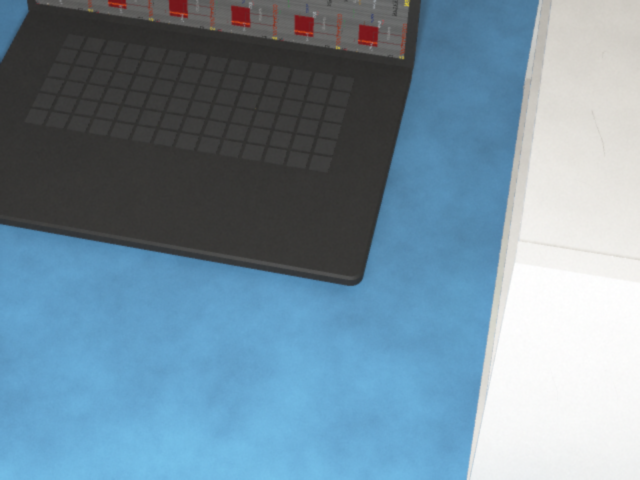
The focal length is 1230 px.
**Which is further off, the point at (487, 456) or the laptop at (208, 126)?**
the laptop at (208, 126)

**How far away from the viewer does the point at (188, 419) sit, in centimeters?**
88.3 cm

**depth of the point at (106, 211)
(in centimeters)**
98.6 cm

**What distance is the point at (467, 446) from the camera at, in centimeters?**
87.0 cm

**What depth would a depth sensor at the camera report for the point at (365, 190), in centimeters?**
100.0 cm

